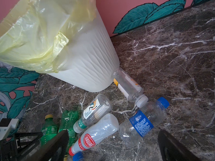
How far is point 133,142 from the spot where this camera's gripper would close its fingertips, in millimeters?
175

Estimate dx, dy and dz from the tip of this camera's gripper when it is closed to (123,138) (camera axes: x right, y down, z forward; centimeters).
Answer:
(3.8, 8.8, 13.7)

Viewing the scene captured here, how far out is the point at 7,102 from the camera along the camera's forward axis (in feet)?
1.945

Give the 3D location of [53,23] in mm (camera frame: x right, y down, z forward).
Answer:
(-91, -91, 163)

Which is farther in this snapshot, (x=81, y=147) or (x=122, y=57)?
(x=122, y=57)

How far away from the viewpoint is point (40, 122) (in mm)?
502

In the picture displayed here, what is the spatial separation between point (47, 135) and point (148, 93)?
1.370 ft

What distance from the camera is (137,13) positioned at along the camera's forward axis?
0.430 metres

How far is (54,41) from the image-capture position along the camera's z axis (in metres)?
0.173

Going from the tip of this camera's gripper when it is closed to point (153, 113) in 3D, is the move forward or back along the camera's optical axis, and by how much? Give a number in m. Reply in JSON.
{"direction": "forward", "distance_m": 0.134}

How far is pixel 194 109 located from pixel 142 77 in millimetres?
167

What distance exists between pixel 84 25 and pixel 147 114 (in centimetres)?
24.3

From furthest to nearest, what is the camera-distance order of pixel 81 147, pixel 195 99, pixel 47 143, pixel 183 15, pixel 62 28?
pixel 183 15 → pixel 81 147 → pixel 195 99 → pixel 62 28 → pixel 47 143

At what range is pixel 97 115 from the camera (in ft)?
0.968

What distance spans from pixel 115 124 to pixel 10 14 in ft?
1.421

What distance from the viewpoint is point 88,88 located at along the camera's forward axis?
35.8cm

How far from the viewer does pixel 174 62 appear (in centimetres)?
29.9

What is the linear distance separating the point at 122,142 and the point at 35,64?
0.302 metres

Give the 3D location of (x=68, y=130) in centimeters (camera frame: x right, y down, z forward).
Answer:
(-14.1, 17.3, 33.4)

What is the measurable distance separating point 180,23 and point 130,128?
1.363ft

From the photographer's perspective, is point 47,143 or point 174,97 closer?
point 47,143

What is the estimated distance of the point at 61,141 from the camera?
0.084 meters

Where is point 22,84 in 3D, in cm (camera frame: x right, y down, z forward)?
(-59.6, 2.4, 67.2)

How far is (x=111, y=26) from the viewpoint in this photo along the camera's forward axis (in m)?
0.499

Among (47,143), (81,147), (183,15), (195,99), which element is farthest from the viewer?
(183,15)

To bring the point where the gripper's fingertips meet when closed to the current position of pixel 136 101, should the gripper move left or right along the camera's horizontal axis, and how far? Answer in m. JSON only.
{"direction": "right", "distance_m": 0.084}

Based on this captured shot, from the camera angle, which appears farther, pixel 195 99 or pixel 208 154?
pixel 195 99
